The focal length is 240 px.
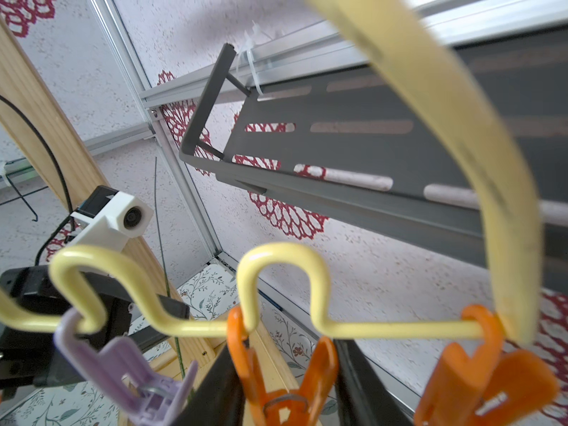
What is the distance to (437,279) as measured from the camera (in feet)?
0.799

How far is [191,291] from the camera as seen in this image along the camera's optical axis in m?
0.616

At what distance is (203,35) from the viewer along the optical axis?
31.9 centimetres

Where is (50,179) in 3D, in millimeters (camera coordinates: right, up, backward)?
(-240, 32, -249)

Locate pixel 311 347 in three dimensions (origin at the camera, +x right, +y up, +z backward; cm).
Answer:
(4.8, -22.0, -42.3)

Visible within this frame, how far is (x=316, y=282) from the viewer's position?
74 mm

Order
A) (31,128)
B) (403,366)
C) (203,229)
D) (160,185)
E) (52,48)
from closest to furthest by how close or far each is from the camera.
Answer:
(31,128) → (403,366) → (52,48) → (160,185) → (203,229)

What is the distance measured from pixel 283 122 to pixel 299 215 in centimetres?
18.3

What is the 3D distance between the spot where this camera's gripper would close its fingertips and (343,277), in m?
0.285

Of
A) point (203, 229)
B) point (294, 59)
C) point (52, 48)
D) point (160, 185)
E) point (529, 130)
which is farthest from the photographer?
point (203, 229)

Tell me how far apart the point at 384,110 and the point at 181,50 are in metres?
0.371

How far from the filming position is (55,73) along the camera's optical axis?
1.527ft

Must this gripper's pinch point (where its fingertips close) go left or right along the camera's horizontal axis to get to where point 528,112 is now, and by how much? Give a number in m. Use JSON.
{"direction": "right", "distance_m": 0.099}

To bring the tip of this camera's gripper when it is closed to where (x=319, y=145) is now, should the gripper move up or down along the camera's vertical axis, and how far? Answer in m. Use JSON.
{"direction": "up", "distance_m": 0.093}

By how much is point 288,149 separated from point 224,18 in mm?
201

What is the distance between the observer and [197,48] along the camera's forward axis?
0.344 m

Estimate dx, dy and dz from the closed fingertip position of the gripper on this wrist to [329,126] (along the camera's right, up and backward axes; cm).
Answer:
(2.9, 10.6, -7.0)

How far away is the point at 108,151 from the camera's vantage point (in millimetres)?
540

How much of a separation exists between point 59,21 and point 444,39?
0.657 metres

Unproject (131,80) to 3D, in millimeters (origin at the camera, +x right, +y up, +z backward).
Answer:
(-338, 274, -530)

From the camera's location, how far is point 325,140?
0.537ft

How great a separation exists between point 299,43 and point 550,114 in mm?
158

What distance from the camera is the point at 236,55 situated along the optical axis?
236 mm

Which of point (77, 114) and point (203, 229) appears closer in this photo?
point (77, 114)

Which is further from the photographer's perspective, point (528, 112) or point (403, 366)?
point (403, 366)

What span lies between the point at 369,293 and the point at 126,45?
2.118 feet

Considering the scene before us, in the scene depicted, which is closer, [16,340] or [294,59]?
[16,340]
